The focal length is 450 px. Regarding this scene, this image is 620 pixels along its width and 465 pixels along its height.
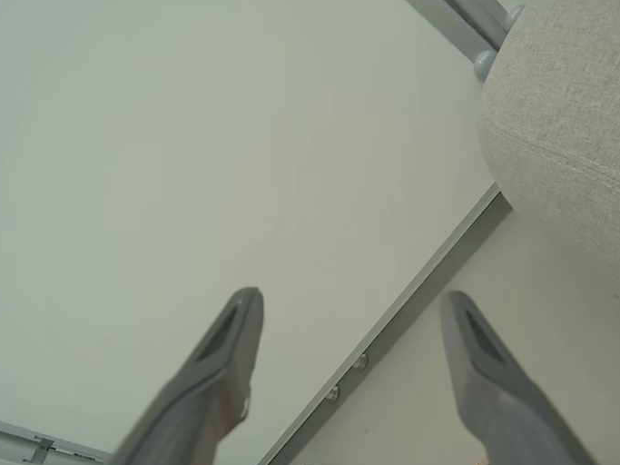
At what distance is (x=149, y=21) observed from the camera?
58.0 centimetres

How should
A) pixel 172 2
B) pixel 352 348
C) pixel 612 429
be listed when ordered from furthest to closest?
1. pixel 352 348
2. pixel 172 2
3. pixel 612 429

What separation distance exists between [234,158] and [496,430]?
2.034 ft

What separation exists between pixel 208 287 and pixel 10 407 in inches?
17.12

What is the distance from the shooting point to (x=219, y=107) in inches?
24.85

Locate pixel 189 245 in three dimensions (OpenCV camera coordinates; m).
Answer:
(-0.189, 0.022, 0.707)

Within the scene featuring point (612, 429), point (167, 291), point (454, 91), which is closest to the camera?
point (612, 429)

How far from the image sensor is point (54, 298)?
28.16 inches

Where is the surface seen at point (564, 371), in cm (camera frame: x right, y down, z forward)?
(32.4, 17.7, 53.5)

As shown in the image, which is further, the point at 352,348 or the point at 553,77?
the point at 352,348

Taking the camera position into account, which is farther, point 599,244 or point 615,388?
point 615,388

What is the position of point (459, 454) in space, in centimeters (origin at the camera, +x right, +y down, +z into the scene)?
(21.6, 32.1, 60.8)

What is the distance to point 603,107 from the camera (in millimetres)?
246

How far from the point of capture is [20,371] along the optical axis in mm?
762

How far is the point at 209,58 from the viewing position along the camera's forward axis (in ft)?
1.98

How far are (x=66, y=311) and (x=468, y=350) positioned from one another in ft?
2.55

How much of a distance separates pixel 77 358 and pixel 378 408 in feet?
1.78

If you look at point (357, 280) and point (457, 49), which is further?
point (357, 280)

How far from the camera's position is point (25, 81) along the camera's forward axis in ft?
1.93

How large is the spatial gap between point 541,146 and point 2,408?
0.94 metres

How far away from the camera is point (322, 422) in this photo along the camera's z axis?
3.106 feet

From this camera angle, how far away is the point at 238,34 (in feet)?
1.96

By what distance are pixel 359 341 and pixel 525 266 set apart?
0.32 metres
